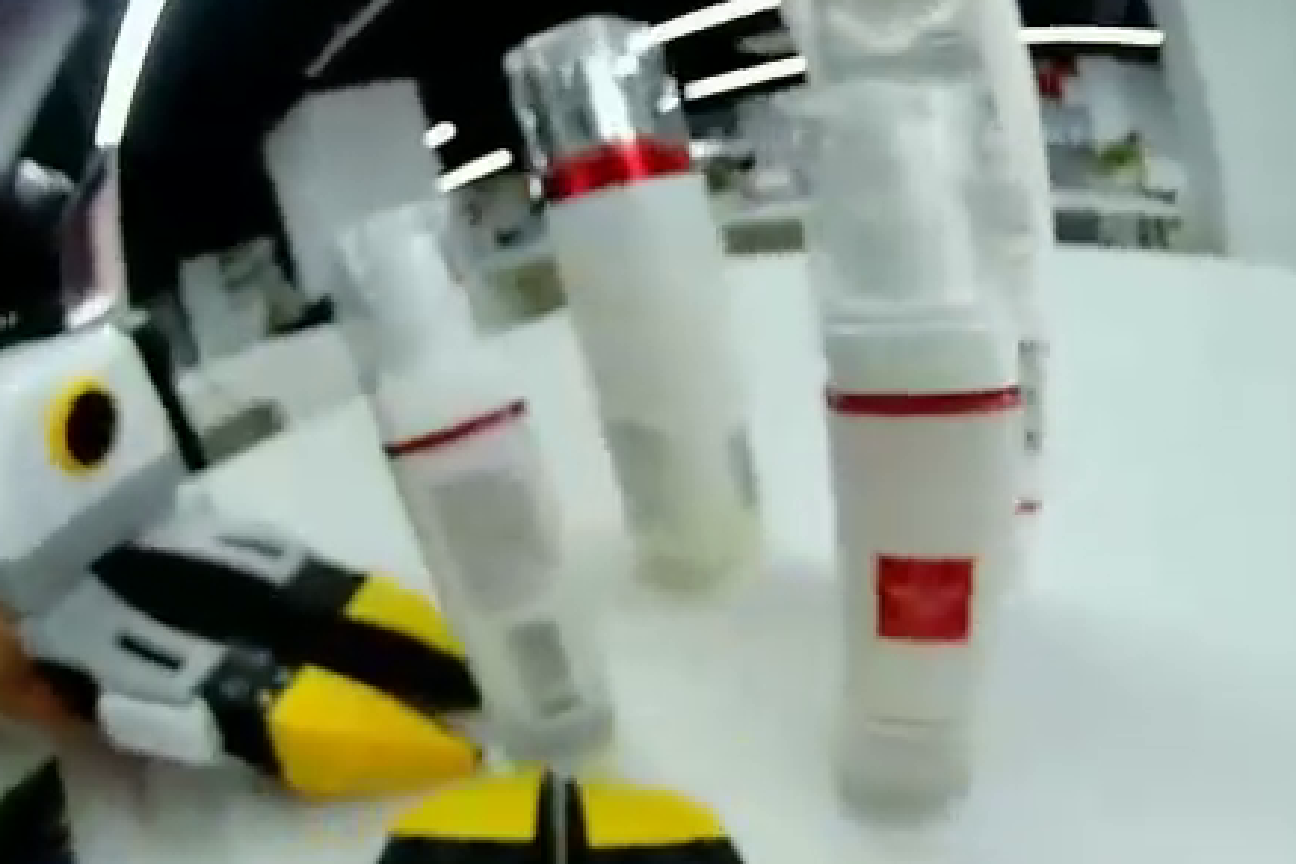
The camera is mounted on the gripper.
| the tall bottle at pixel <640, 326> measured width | 1.7 inches |
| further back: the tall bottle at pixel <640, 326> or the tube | the tall bottle |
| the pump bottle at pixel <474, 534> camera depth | 4.8 inches |
